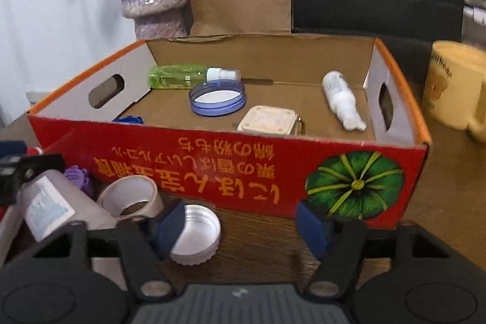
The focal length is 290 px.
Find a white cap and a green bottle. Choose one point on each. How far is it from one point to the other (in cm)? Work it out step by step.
White cap: at (215, 73), depth ≈ 36.2 cm
Green bottle: at (187, 75), depth ≈ 37.1 cm
Offset in the image plane ≈ 3.9 cm
Depth offset = 37.1 - 36.2 = 0.9 cm
Total distance = √(offset in the image plane² + depth offset²) = √(3.9² + 0.9²) = 4.0 cm
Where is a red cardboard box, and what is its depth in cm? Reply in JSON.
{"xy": [365, 174], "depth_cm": 14.9}
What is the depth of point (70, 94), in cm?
27.3
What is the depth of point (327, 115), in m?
0.299
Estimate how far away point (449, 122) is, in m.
0.261
